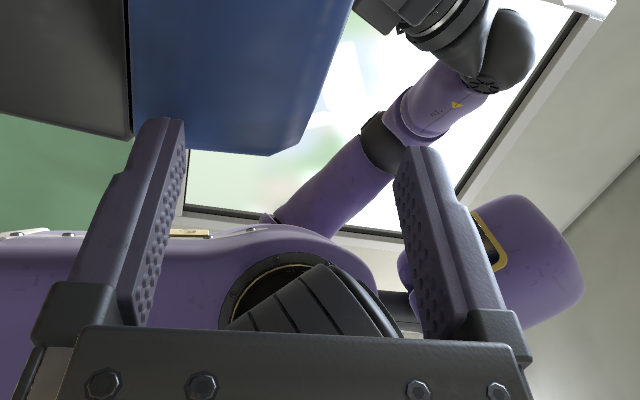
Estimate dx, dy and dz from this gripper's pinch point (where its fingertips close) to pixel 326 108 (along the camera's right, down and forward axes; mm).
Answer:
(28, -277, 1291)

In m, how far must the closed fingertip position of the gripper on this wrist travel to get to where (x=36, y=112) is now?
0.076

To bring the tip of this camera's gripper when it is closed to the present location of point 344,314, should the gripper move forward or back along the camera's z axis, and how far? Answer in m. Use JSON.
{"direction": "forward", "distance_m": 0.102}

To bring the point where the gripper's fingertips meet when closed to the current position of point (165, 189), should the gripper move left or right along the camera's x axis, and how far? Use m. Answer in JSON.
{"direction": "left", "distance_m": 0.029}

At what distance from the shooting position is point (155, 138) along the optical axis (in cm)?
11.1

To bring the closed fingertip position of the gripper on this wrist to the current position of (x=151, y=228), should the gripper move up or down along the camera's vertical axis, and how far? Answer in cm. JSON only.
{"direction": "down", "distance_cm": 1.9}

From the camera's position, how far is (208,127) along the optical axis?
137mm

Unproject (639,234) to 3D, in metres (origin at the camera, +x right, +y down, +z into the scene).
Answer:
(1.173, 0.127, 1.642)

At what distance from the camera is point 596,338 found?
5.753 feet

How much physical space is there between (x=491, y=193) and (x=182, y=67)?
180.3cm

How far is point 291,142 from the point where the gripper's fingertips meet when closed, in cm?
2.1

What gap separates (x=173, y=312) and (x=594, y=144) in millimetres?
1739

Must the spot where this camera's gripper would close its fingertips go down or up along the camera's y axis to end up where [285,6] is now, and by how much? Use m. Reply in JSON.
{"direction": "up", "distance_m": 0.034}

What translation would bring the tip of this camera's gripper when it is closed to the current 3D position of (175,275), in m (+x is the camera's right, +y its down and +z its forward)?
(-0.096, 0.067, 0.188)

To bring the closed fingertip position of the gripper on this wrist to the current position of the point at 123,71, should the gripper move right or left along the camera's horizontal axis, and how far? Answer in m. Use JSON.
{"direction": "left", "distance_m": 0.046}

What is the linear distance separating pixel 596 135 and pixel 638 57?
30.1 centimetres

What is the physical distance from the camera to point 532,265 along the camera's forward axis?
1.234 feet

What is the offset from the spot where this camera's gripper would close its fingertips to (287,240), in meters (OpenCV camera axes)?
(-0.018, 0.044, 0.211)

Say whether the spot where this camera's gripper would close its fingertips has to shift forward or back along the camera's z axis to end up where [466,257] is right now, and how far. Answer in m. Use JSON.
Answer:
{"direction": "back", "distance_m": 0.029}

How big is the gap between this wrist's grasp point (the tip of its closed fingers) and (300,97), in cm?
1.8
